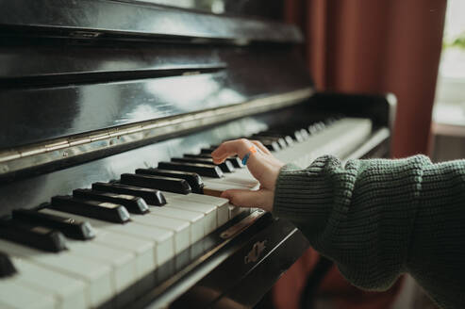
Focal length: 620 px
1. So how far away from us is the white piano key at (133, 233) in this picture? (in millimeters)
Around 580 mm.
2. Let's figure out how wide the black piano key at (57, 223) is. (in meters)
Around 0.012 m.
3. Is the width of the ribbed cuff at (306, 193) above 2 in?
Yes.
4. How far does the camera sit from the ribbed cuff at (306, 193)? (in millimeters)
Around 664 mm.
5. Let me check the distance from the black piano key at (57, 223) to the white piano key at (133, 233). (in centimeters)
Around 7.2 cm.
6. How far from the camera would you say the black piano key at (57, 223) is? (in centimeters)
Around 58.0 cm.
